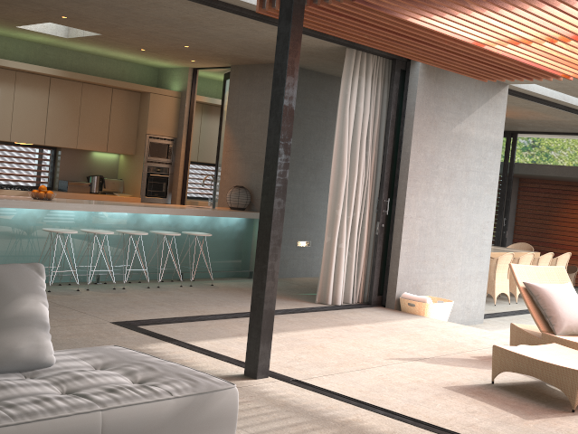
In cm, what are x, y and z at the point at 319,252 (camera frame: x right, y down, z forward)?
(45, 52, 1186)

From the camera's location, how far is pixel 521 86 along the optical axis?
37.2ft

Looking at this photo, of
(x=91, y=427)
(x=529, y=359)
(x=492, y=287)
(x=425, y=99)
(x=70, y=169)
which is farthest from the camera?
(x=492, y=287)

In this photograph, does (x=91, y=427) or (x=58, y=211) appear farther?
(x=58, y=211)

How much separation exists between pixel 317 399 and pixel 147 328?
221cm

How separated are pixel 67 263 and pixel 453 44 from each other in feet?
15.4

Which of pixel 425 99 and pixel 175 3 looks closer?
pixel 175 3

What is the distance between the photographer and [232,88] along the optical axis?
11439mm

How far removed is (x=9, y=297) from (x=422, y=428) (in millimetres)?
2552

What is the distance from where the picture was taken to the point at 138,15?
8.28 m

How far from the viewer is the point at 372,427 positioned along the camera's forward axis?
4705 millimetres

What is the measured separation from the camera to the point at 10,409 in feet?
9.84

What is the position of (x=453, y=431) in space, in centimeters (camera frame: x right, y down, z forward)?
(96, 126, 480)

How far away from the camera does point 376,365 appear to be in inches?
253

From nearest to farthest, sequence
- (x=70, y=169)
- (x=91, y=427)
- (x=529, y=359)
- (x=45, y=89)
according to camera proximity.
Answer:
(x=91, y=427), (x=529, y=359), (x=45, y=89), (x=70, y=169)

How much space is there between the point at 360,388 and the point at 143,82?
7992 mm

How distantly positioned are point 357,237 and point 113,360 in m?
5.82

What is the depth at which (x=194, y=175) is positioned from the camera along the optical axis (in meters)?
13.6

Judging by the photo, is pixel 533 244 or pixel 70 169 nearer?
pixel 70 169

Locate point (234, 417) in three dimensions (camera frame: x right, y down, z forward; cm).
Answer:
(-26, 94, 375)

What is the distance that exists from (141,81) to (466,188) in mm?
5238

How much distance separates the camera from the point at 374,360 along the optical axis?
6625 mm

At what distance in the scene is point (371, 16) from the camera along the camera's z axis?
6556 mm
